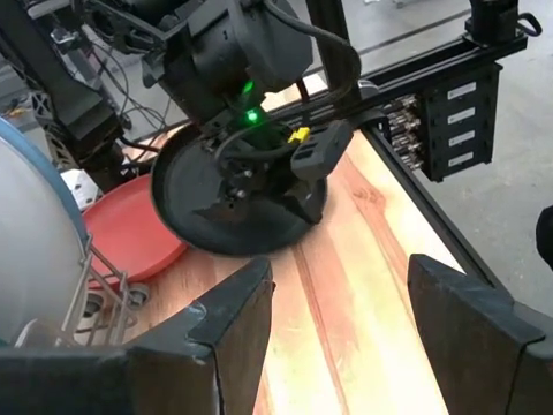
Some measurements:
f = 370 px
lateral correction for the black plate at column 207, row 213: Left: 3.9 inches
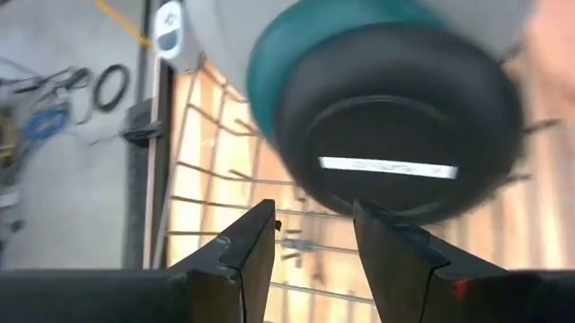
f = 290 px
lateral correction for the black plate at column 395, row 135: Right: 2.5 inches
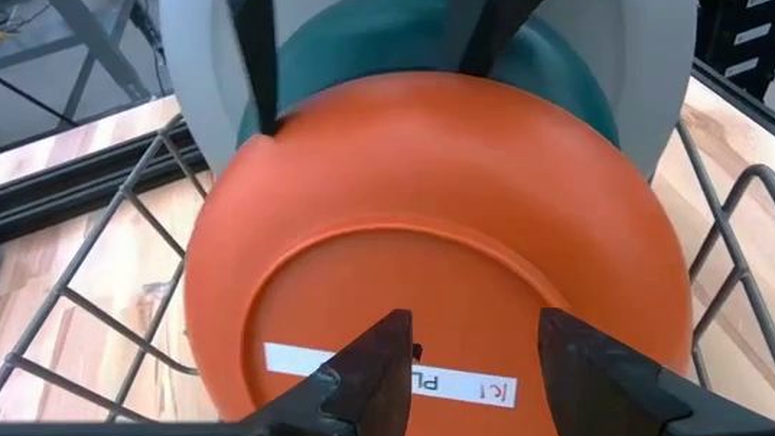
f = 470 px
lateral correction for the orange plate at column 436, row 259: Left: 0.4 inches
